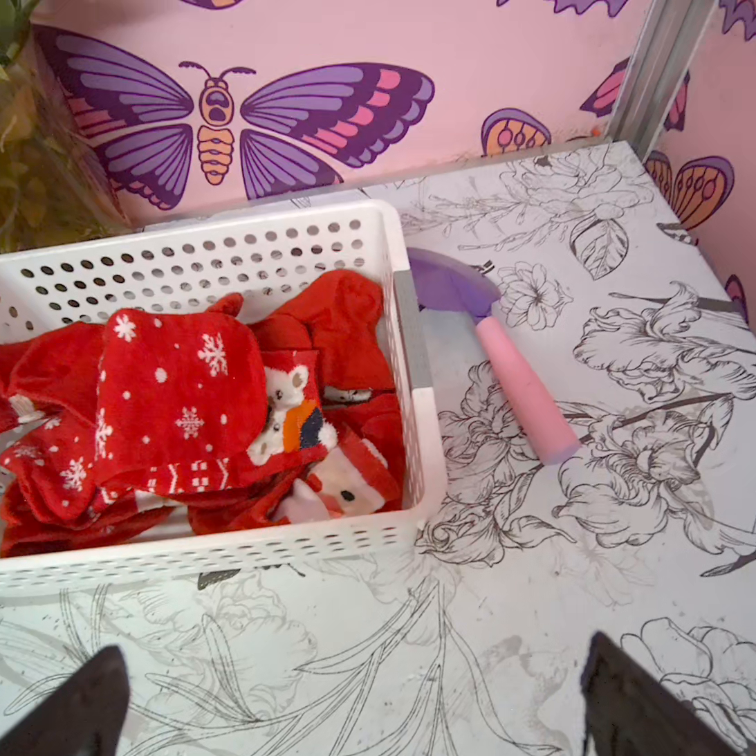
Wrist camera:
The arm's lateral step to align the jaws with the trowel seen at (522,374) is 10.7 cm to the right.
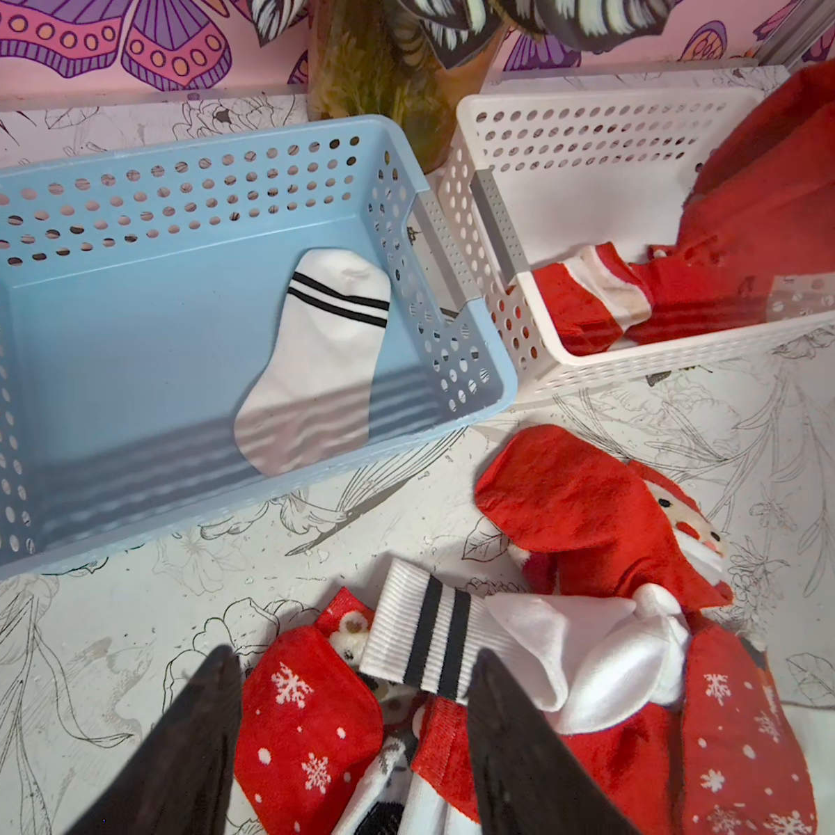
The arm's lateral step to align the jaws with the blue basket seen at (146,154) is 12.7 cm to the left.
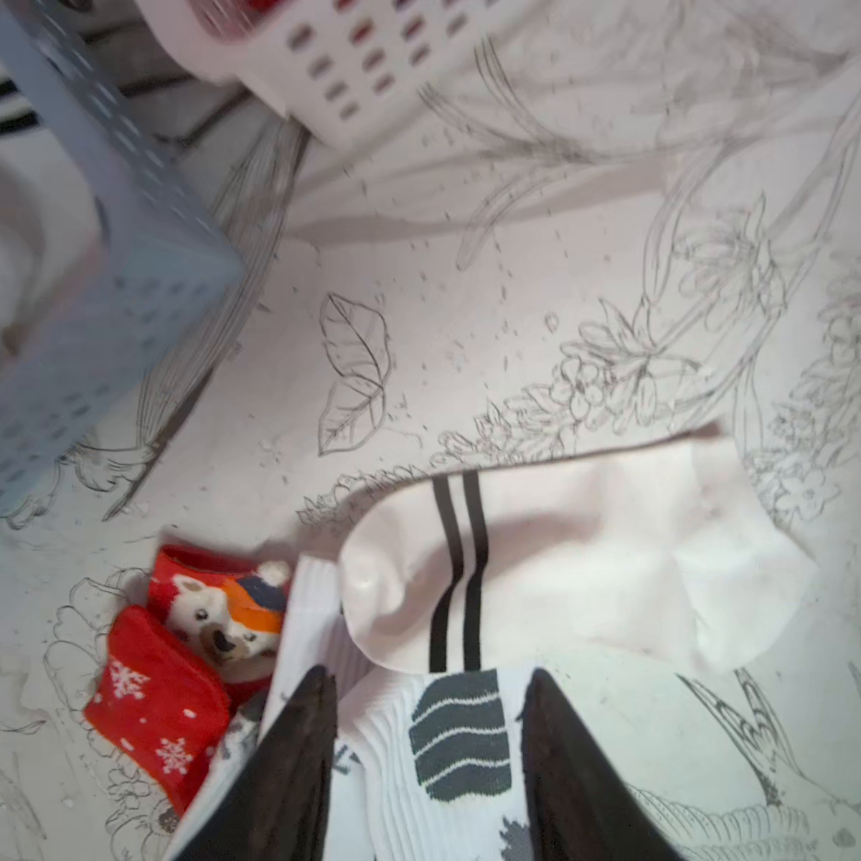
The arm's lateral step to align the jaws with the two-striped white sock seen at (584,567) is 6.6 cm to the right.
